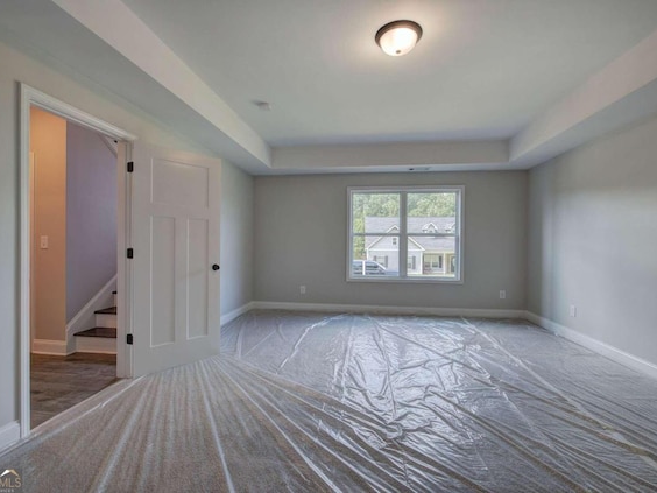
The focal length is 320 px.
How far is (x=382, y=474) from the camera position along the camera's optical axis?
162 cm

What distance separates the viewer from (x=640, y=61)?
235 cm

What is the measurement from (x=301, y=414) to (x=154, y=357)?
5.01 feet

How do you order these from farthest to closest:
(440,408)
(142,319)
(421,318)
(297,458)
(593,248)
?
(421,318) → (593,248) → (142,319) → (440,408) → (297,458)

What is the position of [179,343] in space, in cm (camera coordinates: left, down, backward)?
(141, 92, -302)

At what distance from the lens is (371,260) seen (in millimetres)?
5452

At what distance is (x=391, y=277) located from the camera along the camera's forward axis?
5353 millimetres

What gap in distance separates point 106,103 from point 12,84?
0.69 metres

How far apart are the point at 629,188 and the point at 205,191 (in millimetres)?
4143

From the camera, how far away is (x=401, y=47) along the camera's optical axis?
7.17 feet

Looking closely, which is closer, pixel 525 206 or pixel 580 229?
pixel 580 229

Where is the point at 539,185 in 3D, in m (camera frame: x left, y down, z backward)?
(-3.03, -0.87, -4.67)

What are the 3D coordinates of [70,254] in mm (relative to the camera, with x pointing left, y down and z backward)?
(2756, 90, -3372)

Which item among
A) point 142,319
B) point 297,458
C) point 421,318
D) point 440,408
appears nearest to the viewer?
point 297,458

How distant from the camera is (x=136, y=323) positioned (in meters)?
2.73

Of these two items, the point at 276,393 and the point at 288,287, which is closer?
the point at 276,393

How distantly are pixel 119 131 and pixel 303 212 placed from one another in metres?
3.16

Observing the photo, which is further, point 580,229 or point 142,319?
point 580,229

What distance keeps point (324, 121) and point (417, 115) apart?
42.5 inches

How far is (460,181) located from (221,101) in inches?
147

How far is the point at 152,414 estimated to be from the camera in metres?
2.14

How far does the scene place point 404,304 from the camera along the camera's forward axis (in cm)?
531

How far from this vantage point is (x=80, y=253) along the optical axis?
3499 mm
